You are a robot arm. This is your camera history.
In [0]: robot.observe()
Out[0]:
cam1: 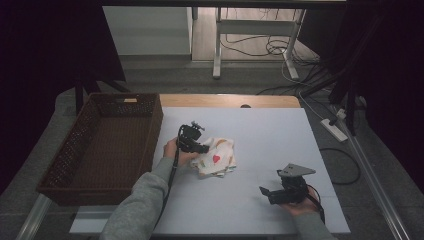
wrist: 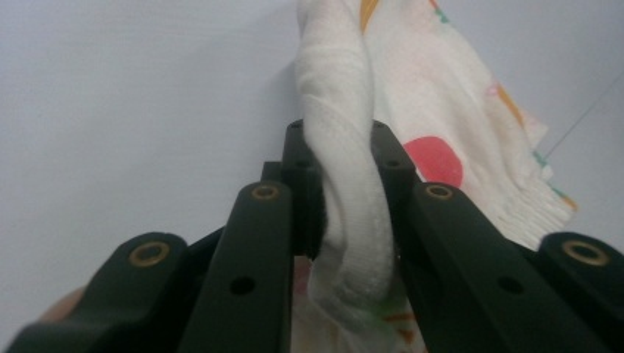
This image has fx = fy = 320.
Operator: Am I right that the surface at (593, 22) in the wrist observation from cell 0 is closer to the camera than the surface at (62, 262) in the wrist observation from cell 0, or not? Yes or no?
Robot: No
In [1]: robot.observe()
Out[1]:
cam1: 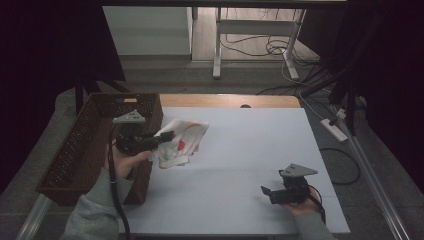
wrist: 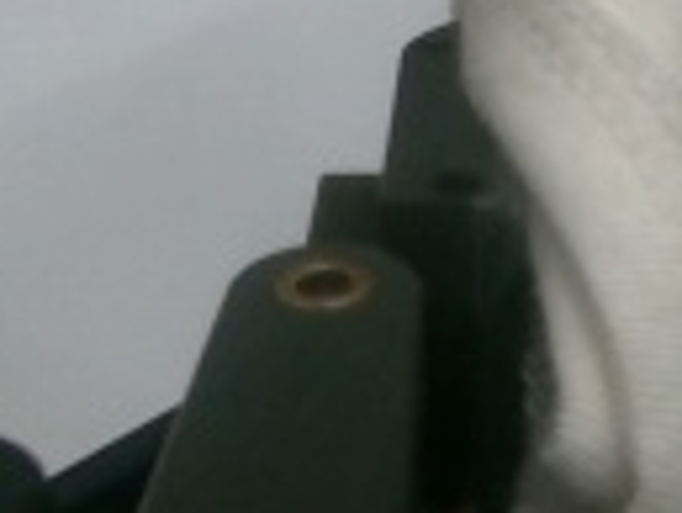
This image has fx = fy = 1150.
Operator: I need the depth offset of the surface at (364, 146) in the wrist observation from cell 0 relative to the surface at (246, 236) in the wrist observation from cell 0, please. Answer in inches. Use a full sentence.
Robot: The depth of the surface at (364, 146) in the wrist observation from cell 0 exceeds that of the surface at (246, 236) in the wrist observation from cell 0 by 0.9 inches.
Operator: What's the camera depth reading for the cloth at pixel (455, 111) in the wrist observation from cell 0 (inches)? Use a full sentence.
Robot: The cloth at pixel (455, 111) in the wrist observation from cell 0 appears at a camera distance of 5.7 inches.
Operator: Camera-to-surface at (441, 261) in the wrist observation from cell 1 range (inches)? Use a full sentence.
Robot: Along the camera's viewing axis, the surface at (441, 261) in the wrist observation from cell 1 is 3.5 inches out.
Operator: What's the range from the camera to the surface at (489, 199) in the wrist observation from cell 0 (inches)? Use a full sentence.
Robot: The camera is separated from the surface at (489, 199) in the wrist observation from cell 0 by 5.7 inches.
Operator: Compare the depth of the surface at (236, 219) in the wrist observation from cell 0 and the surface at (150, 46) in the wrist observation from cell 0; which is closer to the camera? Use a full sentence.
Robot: Between the surface at (236, 219) in the wrist observation from cell 0 and the surface at (150, 46) in the wrist observation from cell 0, the one that comes first in depth is the surface at (236, 219) in the wrist observation from cell 0.
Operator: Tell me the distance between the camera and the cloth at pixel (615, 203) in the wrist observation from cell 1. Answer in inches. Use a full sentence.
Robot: The distance from the camera to the cloth at pixel (615, 203) in the wrist observation from cell 1 is 3.3 inches.
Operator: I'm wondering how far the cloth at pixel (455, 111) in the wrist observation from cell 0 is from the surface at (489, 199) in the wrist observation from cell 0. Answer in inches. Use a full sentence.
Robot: The 3D distance between the surface at (489, 199) in the wrist observation from cell 0 and the cloth at pixel (455, 111) in the wrist observation from cell 0 comes to 1.7 inches.
